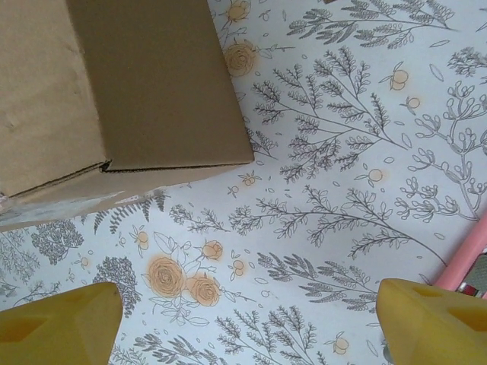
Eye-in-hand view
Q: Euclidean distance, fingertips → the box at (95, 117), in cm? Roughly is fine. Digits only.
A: 7
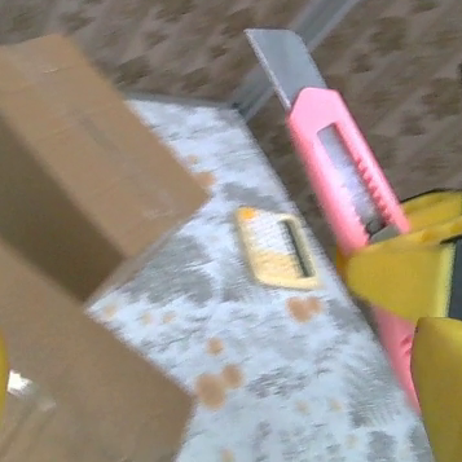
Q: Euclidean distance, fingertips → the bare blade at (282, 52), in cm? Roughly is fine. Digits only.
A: 13
